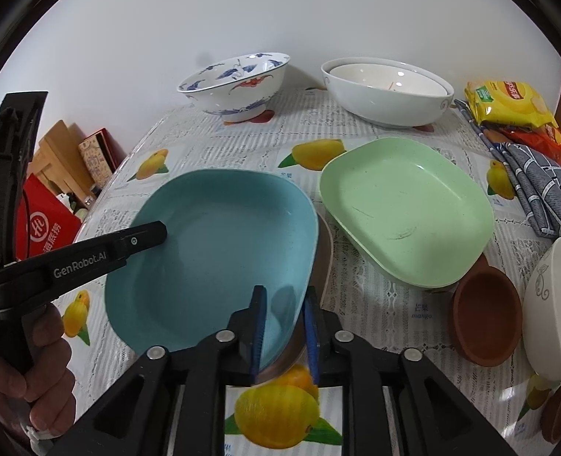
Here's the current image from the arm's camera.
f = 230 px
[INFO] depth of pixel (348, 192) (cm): 20.3
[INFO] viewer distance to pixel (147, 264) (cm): 15.7
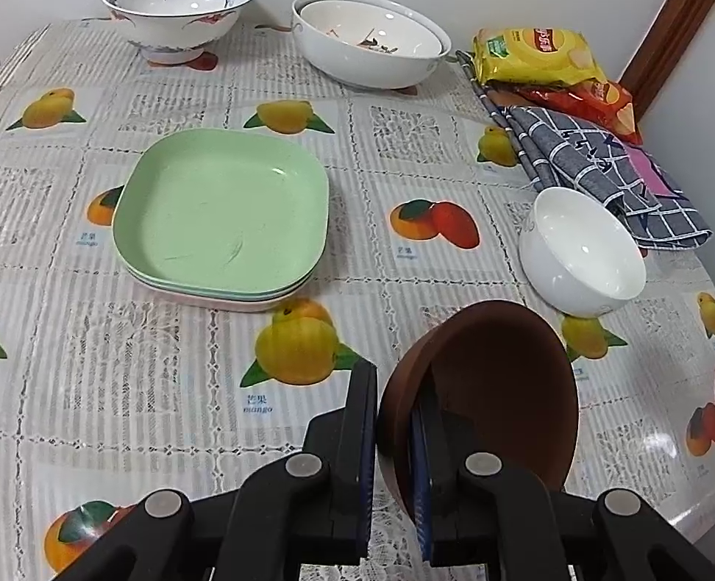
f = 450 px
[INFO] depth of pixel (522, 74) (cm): 53.2
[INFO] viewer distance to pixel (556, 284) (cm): 32.8
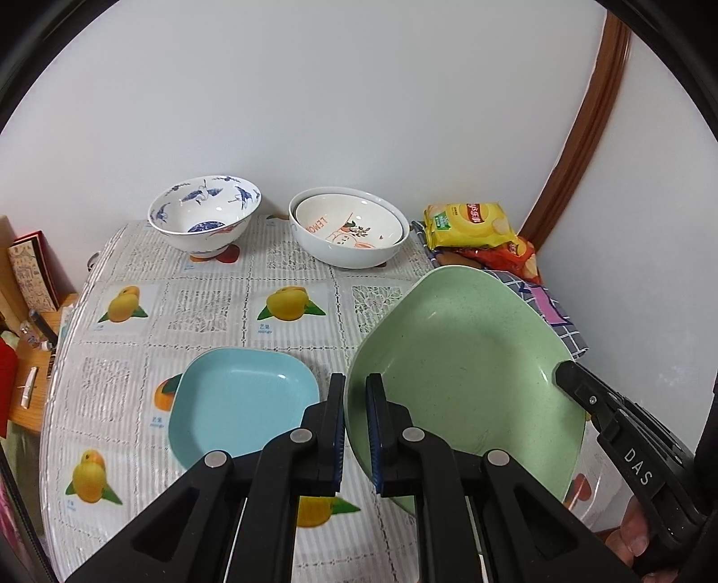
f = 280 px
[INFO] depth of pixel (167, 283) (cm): 33.3
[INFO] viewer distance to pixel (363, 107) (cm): 37.5
